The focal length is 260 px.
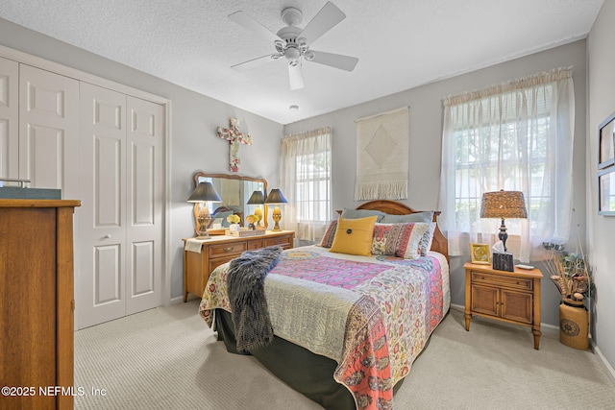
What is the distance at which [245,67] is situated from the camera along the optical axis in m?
2.29

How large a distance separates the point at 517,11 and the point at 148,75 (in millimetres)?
3652

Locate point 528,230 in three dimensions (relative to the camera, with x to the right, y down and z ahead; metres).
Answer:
(2.14, 0.25, 2.52)

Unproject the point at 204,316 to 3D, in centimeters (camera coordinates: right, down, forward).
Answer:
(-91, 98, 229)

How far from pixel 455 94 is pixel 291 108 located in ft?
7.32

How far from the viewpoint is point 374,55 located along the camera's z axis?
2.62 meters

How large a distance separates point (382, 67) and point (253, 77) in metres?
1.49

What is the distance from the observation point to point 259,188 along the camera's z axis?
4332 millimetres

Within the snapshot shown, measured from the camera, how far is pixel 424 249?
8.71 feet

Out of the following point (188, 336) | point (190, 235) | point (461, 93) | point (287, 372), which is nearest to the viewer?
point (287, 372)

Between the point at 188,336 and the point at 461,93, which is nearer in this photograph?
the point at 188,336

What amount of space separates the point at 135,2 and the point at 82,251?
2.28 m

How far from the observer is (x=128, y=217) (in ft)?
9.51

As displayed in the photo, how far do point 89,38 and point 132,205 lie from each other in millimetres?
1641

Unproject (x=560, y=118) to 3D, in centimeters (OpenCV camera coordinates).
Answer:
(235, -80, 241)

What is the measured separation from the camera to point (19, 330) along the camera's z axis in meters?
0.75

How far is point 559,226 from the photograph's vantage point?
7.91ft

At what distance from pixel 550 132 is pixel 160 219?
4.24 meters

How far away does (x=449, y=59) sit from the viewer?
2676mm

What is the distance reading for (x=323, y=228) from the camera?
166 inches

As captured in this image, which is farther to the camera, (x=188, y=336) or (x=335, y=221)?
(x=335, y=221)

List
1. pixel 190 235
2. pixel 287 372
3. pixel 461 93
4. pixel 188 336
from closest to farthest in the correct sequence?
pixel 287 372, pixel 188 336, pixel 461 93, pixel 190 235

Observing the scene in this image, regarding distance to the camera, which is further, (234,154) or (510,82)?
(234,154)
